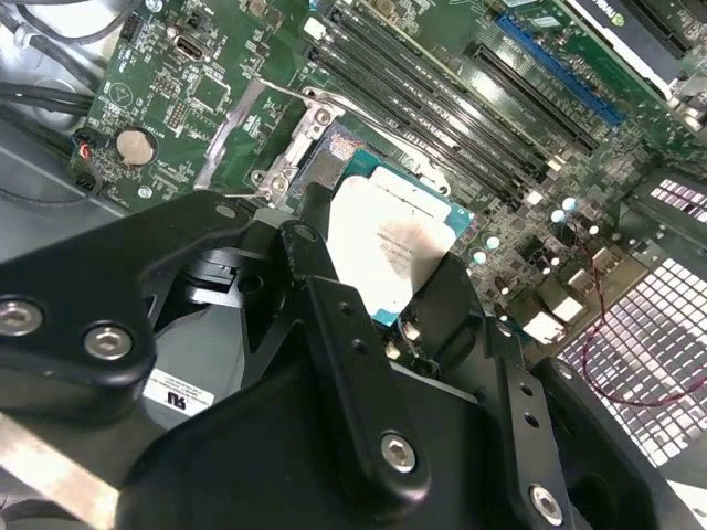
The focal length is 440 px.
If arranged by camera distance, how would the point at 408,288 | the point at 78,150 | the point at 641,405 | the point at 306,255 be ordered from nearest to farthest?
1. the point at 306,255
2. the point at 408,288
3. the point at 641,405
4. the point at 78,150

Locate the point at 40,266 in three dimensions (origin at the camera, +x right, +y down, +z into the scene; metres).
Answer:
(-0.049, 0.001, 0.068)

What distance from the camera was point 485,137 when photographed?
9.71 inches

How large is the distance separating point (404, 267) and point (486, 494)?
0.089 metres

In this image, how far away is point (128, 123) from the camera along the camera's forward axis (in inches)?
9.59

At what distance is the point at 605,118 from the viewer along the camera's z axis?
24.3cm

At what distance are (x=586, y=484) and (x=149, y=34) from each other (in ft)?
0.860

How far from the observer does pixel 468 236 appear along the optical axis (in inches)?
10.94

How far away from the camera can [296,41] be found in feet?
0.742

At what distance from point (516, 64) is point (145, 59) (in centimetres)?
19.7

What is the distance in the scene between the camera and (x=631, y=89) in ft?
0.602

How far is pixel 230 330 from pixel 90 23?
0.183m

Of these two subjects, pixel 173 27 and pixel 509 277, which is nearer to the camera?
pixel 173 27

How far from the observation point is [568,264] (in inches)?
11.15

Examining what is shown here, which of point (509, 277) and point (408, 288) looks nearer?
point (408, 288)

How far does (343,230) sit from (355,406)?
86mm

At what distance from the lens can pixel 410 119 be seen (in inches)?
9.55

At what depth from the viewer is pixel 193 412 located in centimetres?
18.8

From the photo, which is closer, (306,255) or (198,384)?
(306,255)

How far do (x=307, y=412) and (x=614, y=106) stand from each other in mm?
229

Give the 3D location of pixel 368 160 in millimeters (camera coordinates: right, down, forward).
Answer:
(5, -32, 139)

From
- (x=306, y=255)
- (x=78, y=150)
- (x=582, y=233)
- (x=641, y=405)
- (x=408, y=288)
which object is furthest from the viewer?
(x=582, y=233)

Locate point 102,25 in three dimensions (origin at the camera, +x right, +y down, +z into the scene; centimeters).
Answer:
(-13.5, -12.8, 23.4)
